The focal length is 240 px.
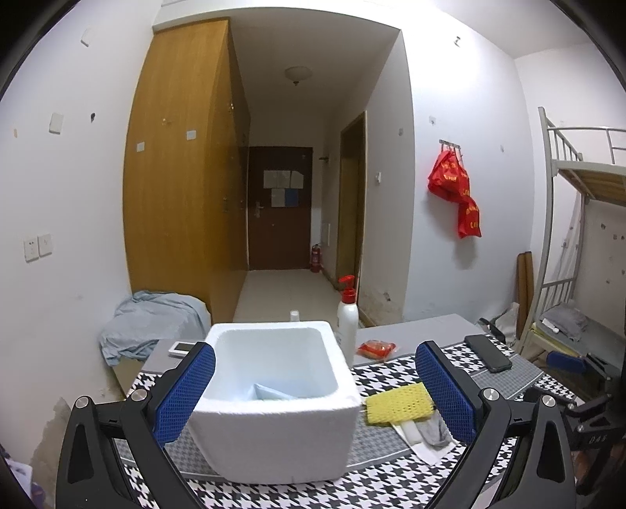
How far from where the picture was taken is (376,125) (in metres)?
1.74

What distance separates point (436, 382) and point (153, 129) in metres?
1.71

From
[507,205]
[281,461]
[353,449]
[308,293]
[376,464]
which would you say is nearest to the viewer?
[281,461]

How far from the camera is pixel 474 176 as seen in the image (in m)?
1.40

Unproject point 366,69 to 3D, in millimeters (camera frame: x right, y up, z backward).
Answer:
(511, 2002, -1714)

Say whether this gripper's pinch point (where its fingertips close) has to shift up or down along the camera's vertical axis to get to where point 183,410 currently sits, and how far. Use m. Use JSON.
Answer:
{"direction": "down", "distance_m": 0.019}

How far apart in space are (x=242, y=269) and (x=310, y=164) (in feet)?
6.66

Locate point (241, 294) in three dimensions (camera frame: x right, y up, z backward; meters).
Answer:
(-0.924, -0.276, -2.947)

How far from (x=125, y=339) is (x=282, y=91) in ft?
10.08

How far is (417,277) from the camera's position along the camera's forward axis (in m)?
1.51

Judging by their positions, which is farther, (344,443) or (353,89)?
(353,89)

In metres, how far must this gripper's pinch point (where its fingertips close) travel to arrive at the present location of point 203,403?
0.14

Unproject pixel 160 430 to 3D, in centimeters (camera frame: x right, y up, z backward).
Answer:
(-5.2, -5.3, -5.5)

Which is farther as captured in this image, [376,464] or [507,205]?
[507,205]

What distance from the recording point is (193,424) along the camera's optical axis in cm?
17.4

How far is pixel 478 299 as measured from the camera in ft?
5.56

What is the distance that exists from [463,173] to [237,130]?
2.23 m

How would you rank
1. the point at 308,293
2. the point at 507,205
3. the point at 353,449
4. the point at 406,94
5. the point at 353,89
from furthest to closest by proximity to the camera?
1. the point at 308,293
2. the point at 353,89
3. the point at 507,205
4. the point at 406,94
5. the point at 353,449

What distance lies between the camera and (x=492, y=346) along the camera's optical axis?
0.50 metres

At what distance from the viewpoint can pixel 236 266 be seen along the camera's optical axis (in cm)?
264.6

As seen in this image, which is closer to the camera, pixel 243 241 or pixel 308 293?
pixel 308 293

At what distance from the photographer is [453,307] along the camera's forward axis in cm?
165.1

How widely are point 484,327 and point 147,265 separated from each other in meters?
2.53

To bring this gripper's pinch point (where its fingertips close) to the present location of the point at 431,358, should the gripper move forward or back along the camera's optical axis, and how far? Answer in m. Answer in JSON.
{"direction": "back", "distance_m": 0.039}

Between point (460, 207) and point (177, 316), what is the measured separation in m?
1.91

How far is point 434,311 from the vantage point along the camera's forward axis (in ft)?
5.33

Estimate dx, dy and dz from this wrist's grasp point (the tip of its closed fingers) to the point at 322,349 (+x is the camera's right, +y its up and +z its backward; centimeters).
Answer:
(1.1, -6.6, -17.3)
